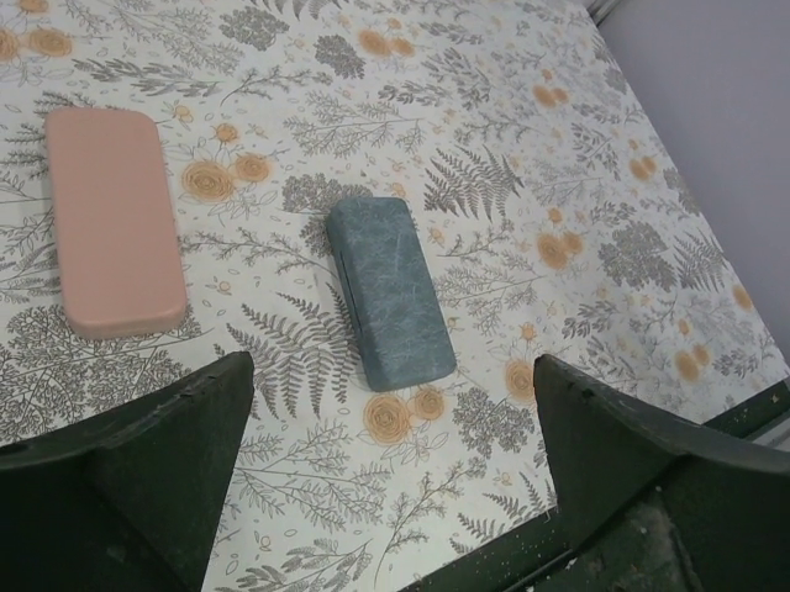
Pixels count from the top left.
> In this wrist-cam shot, is the grey-blue case at <383, 270> right of the fingers? Answer yes or no.
No
> distance from fingertips to the pink case at <119, 259>? Roughly is fine.
24 centimeters
> How far should the end effector advance along its axis to be level with the grey-blue case at <383, 270>? Roughly is fine.
19 centimeters
